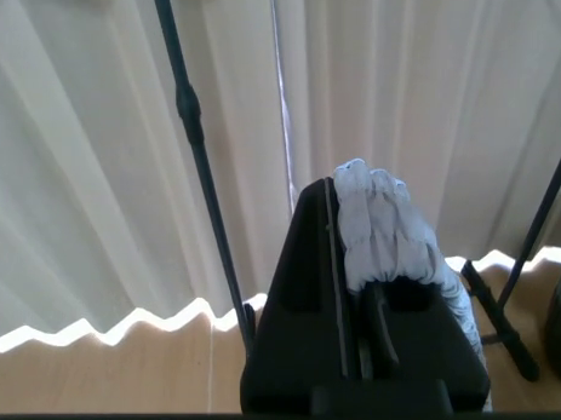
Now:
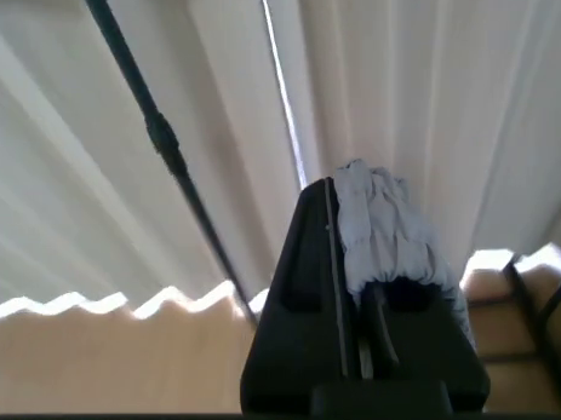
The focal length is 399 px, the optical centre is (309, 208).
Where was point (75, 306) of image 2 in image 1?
[32, 340]
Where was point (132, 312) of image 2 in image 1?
[101, 338]
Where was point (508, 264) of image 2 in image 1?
[464, 266]
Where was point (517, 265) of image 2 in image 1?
[475, 265]
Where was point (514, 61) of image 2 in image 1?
[464, 66]
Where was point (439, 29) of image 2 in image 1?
[405, 41]
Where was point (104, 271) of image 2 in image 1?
[77, 289]
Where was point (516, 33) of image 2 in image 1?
[465, 43]
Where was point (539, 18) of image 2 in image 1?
[480, 34]
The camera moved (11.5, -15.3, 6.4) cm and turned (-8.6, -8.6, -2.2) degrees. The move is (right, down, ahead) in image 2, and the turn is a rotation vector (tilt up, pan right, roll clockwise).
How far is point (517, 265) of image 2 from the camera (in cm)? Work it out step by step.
Match in image 1: (475, 265)
Lens distortion: small
Without the rotation = (475, 265) rotated by (8.6, 8.6, 2.2) degrees = (547, 215)
Parallax in y = 215 - 265 = -50 px
Pixels from centre = 215 - 208 = 7 px
Depth = (focal length * move down - pixels from centre * move ahead) / parallax = (399 * (-15.3) - 7 * 6.4) / (-50) = (-6104.7 - 44.8) / (-50) = -6149.5 / (-50) = 123.0 cm
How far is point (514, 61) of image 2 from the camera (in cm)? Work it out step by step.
Match in image 1: (464, 66)
Lens distortion: small
Without the rotation = (464, 66) rotated by (8.6, 8.6, 2.2) degrees = (560, -12)
Parallax in y = -12 - 61 = -73 px
Pixels from centre = -12 - 208 = -220 px
Depth = (focal length * move down - pixels from centre * move ahead) / parallax = (399 * (-15.3) - (-220) * 6.4) / (-73) = (-6104.7 - (-1408)) / (-73) = -4696.7 / (-73) = 64.3 cm
